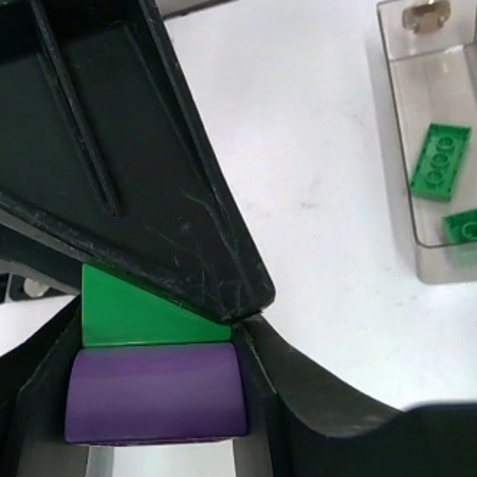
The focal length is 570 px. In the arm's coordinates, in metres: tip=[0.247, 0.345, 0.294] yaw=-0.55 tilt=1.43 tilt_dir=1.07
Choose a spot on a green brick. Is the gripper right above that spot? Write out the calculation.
Green brick: pixel (441, 157)
Going straight down, the gripper lands at: (163, 305)
Error right in the picture ≈ 0.131 m
Error up in the picture ≈ 0.215 m
Picture right, in the arm's axes = (cos(yaw), sin(yaw)) = (cos(-0.55), sin(-0.55)) = (0.853, -0.523)
Picture up, in the arm's axes = (-sin(yaw), cos(yaw)) = (0.523, 0.853)
Move = error right · picture right + error up · picture up = 0.131 · (0.853, -0.523) + 0.215 · (0.523, 0.853) = (0.224, 0.115) m
Target = tip + move = (0.247, 0.345) + (0.224, 0.115) = (0.471, 0.460) m
Length of the move = √(0.224² + 0.115²) = 0.252 m
Lined up (within 0.02 m)? 0.252 ≥ 0.02, so no
